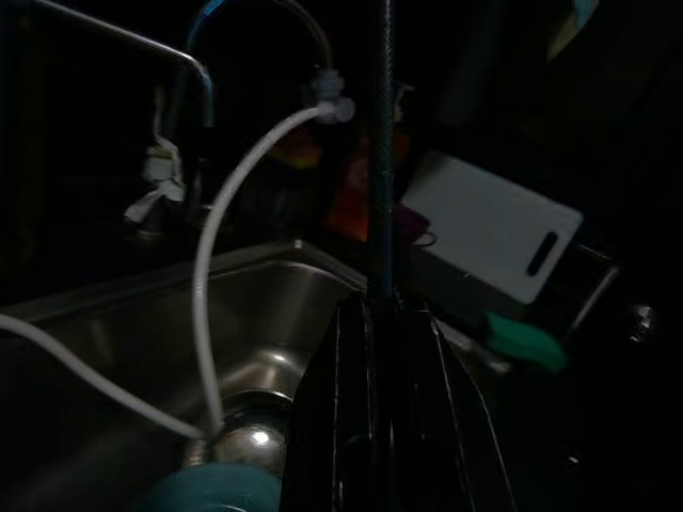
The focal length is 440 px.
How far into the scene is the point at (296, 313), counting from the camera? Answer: 68.9 centimeters
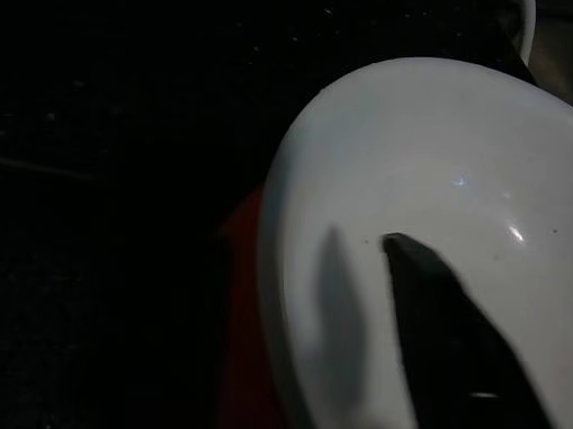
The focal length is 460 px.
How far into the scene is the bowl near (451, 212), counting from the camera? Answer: 16.8 centimeters
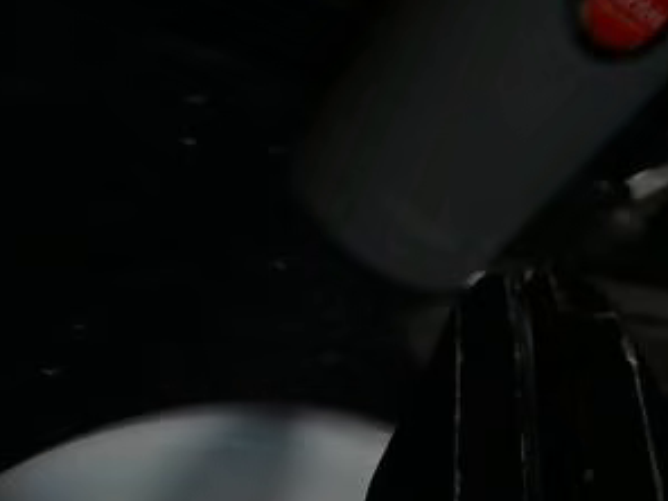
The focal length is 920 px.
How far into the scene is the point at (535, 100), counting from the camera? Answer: 37.1 centimeters
